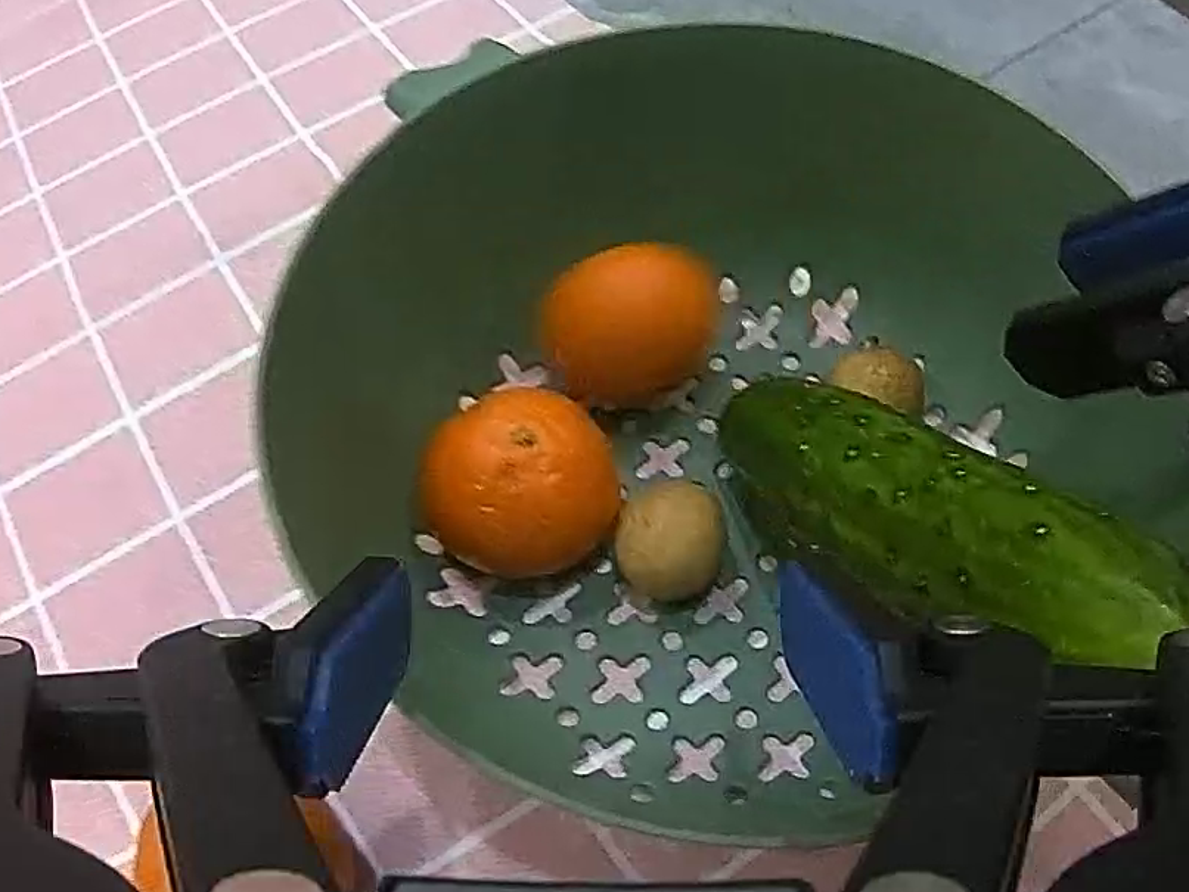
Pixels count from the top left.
Q1. Suppose the green colander gets flicked horizontally so it crosses the whole picture before leaving. Does it go right or left?
A1. left

Q2. If one sentence says the cucumber is not left of centre and another says the cucumber is not right of centre, which sentence is correct, the second or the first?
A2. the first

Q3. If this image were displayed normally, would the green colander show up on the left or right half?
A3. right

Q4. Would nudging the yellow fruit at pixel 666,541 leftward in the camera's view give it more room from the cucumber?
A4. yes

